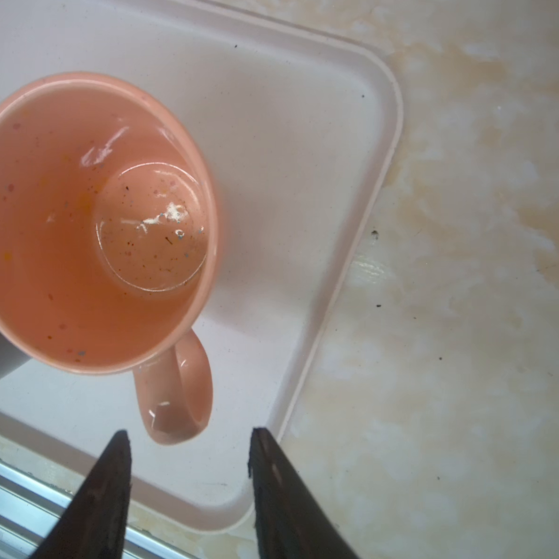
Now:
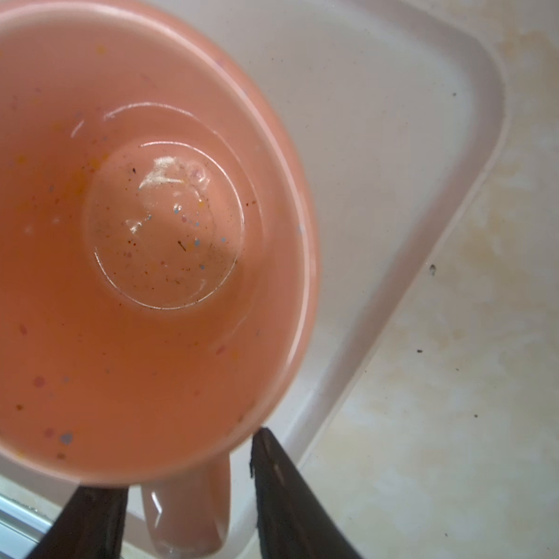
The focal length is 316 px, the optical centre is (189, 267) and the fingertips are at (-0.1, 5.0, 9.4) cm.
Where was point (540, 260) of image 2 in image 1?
[464, 214]
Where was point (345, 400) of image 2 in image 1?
[318, 357]
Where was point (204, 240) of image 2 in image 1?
[185, 234]
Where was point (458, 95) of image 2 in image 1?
[366, 96]
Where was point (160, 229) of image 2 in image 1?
[151, 230]
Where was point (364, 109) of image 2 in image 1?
[295, 117]
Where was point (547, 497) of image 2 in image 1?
[524, 429]
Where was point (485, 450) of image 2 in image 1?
[456, 389]
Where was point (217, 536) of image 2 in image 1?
[191, 420]
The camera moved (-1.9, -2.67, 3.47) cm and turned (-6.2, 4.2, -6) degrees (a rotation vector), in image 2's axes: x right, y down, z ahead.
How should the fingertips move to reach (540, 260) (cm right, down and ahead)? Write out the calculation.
Same point in image 1: (464, 214)
Lens distortion: small
With the camera's turn undone = (464, 214) rotated by (6.2, -4.2, 6) degrees = (436, 209)
Shift in x = 436 − 540 = -104 px
Pixels from centre = 436 − 189 = 247 px
Depth = (focal length × move right − pixels from centre × move ahead) ÷ shift = (316 × (-1.9) − 247 × 3.47) ÷ (-104) = (-600.4 − 857.09) ÷ (-104) = -1457.49 ÷ (-104) = 14.0 cm
Right of the camera = (x − centre x) × depth ÷ focal length = (540 − 189) × 14.0 ÷ 316 = 15.6 cm
Down from the camera = (y − centre y) × depth ÷ focal length = (260 − 267) × 14.0 ÷ 316 = -0.3 cm
From the fingertips = (right, down, depth) − fingertips = (15.6, -0.3, 14.0) − (-0.1, 5.0, 9.4) = (15.7, -5.3, 4.6) cm
Between the fingers? no
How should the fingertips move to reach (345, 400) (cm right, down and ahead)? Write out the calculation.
Same point in image 1: (318, 357)
Lens distortion: small
With the camera's turn undone = (318, 357) rotated by (6.2, -4.2, 6) degrees = (281, 330)
Shift in y = 330 − 400 = -70 px
Pixels from centre = 330 − 267 = 63 px
Depth = (focal length × move down − pixels from centre × move ahead) ÷ shift = (316 × (-2.67) − 63 × 3.47) ÷ (-70) = (-843.72 − 218.61) ÷ (-70) = -1062.33 ÷ (-70) = 15.2 cm
Right of the camera ≈ 7.5 cm
Down from the camera ≈ 6.0 cm
From the fingertips = (right, down, depth) − fingertips = (7.5, 6.0, 15.2) − (-0.1, 5.0, 9.4) = (7.6, 1.0, 5.8) cm
Between the fingers? no
